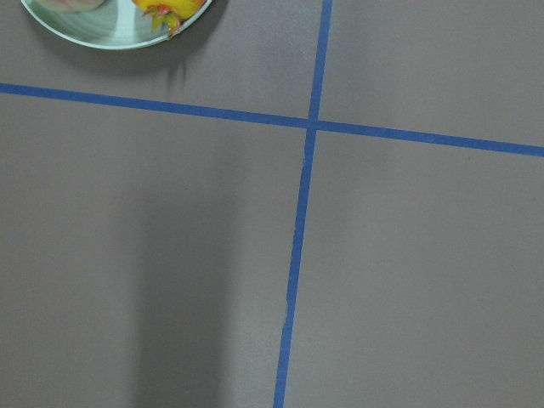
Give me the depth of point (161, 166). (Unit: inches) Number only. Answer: 16.0
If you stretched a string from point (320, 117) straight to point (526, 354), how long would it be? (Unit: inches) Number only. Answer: 12.7
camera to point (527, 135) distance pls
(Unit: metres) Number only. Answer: 0.412
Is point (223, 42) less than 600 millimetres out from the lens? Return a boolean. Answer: true
